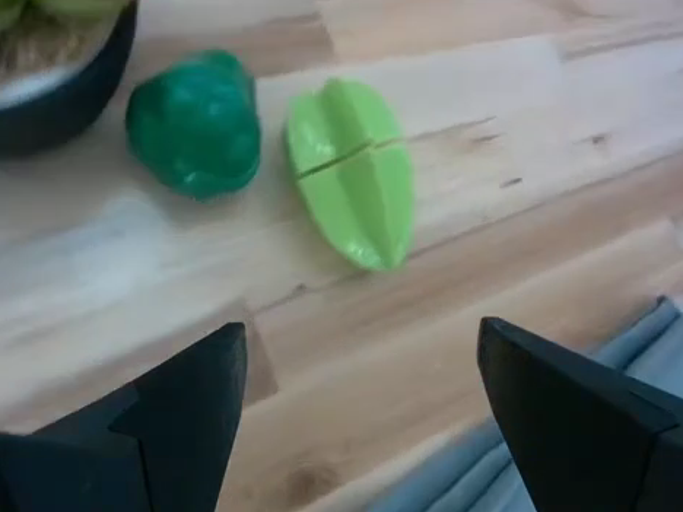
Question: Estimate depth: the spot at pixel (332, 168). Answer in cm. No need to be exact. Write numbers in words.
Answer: eighteen centimetres

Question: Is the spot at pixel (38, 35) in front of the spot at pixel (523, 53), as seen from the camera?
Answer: yes

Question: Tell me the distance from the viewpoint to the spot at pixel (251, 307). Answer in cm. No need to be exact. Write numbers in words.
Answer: nineteen centimetres

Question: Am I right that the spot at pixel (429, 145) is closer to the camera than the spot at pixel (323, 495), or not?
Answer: no

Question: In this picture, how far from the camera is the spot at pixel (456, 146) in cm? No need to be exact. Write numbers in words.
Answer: twenty-five centimetres

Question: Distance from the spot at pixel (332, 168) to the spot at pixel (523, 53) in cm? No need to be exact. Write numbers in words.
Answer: seventeen centimetres

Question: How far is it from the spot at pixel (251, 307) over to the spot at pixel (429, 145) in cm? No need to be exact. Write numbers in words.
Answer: twelve centimetres

